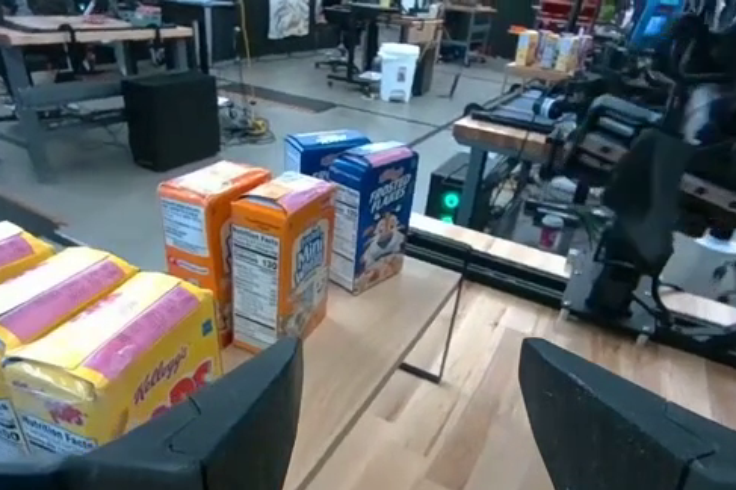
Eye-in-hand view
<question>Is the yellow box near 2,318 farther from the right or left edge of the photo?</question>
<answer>Right.</answer>
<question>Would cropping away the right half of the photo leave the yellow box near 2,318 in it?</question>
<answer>Yes.</answer>
